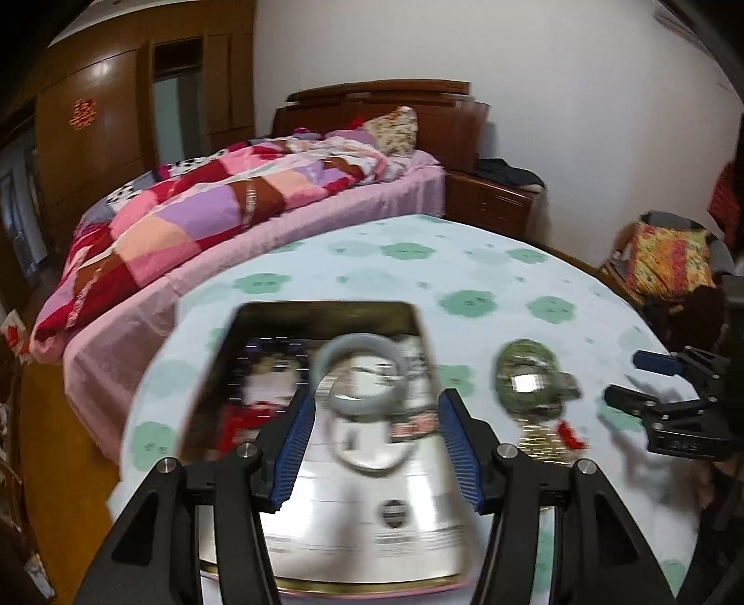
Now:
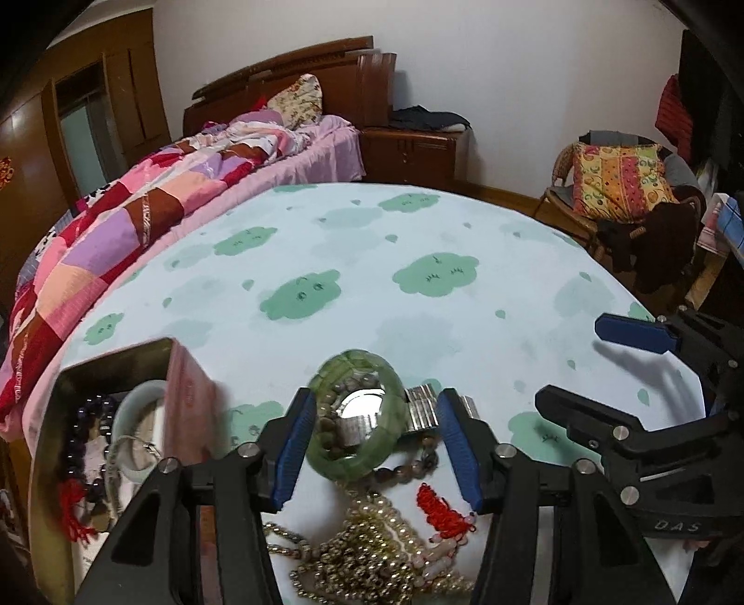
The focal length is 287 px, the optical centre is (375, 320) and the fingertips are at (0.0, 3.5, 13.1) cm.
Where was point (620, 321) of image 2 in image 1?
[648, 355]
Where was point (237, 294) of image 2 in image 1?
[415, 289]
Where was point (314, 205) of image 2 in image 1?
[457, 239]
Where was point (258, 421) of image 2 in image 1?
[457, 376]
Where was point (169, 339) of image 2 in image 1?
[406, 303]
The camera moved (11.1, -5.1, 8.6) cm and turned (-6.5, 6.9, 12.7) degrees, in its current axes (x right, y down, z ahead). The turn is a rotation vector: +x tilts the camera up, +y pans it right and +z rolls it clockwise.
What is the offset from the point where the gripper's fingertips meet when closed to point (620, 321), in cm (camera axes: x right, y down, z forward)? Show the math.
In image 1: (648, 355)
Lens distortion: too large to triangulate
Depth ≈ 12.6 cm
Right of the camera ≈ 14.9 cm
Down from the camera ≈ 0.0 cm
Offset = (right, down, depth) - fingertips = (14.9, 0.0, 12.6) - (0.0, 3.5, 13.1) = (14.9, -3.5, -0.5) cm
Between the fingers? no
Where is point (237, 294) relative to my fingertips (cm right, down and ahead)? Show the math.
In image 1: (415, 289)
Lens distortion: too large to triangulate
Depth ≈ 21.9 cm
Right of the camera ≈ -11.5 cm
Down from the camera ≈ -2.2 cm
Offset = (right, down, depth) - fingertips = (-11.5, -2.2, 21.9) - (0.0, 3.5, 13.1) = (-11.5, -5.7, 8.8) cm
Between the fingers? no
